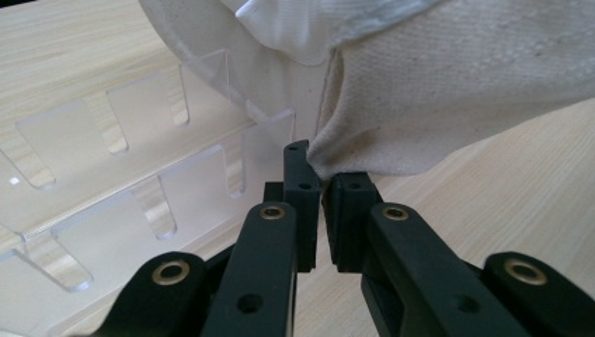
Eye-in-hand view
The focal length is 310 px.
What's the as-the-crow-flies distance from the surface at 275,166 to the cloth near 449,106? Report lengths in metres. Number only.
0.103

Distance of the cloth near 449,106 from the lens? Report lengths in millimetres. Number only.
79

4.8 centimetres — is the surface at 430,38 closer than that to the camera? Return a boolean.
False

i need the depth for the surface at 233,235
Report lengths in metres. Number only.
0.179

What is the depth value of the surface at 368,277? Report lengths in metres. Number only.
0.084

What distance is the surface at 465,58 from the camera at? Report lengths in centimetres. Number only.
8.1

